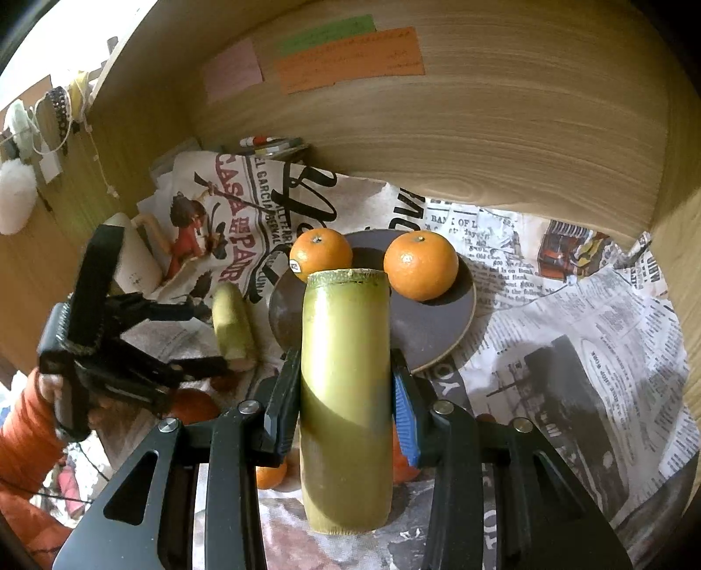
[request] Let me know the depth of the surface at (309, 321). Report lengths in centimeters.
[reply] 10.5 cm
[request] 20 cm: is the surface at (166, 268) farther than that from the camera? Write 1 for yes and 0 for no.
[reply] 1
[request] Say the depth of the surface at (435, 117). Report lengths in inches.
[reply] 10.2 in
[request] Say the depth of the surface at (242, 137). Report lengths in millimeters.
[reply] 404 mm
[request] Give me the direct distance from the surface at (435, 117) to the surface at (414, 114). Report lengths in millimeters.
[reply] 26 mm
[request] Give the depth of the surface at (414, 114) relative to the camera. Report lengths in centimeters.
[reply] 26.9 cm
